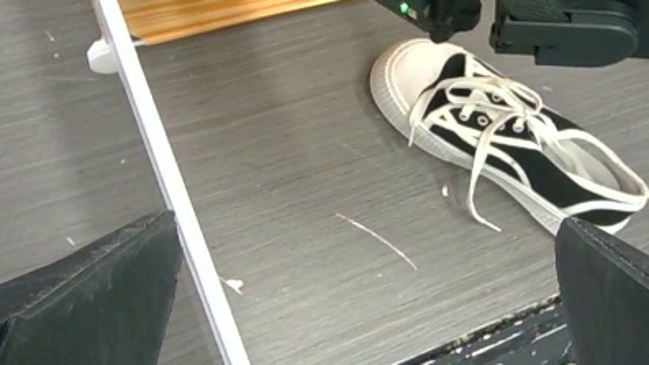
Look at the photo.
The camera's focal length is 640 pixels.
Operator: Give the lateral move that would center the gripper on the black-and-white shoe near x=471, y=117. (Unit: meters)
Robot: right 0.078 m
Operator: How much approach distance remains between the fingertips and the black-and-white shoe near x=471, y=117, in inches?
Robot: 10.7 in
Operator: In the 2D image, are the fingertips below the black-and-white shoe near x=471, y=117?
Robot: yes
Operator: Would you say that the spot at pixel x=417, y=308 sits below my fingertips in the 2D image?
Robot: yes
